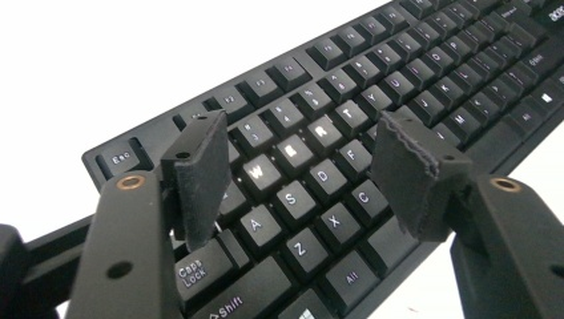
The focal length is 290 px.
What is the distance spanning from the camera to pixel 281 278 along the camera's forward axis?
0.367 feet

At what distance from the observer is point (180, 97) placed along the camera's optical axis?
164 mm

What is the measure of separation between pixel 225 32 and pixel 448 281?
19.3cm

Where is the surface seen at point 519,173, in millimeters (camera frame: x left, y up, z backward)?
(-139, -8, -168)

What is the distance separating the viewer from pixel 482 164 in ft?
0.481

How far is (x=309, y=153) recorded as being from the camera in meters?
0.135

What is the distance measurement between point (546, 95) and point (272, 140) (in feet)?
0.553

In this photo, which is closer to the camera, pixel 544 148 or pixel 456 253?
pixel 456 253

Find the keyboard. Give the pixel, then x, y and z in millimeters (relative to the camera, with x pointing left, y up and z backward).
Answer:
(399, 85), at (-65, 41, -160)

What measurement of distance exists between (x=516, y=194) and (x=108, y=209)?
0.314ft

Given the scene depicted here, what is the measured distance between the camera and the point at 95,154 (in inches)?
4.99

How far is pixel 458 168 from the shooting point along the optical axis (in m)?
0.074

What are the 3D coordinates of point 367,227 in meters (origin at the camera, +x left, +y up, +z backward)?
(-0.038, -0.030, -0.127)

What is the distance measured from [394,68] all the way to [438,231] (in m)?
0.116

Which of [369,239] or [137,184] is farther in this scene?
[369,239]

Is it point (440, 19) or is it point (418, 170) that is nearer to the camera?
point (418, 170)

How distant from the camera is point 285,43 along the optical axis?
0.638 ft

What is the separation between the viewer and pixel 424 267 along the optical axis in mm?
138
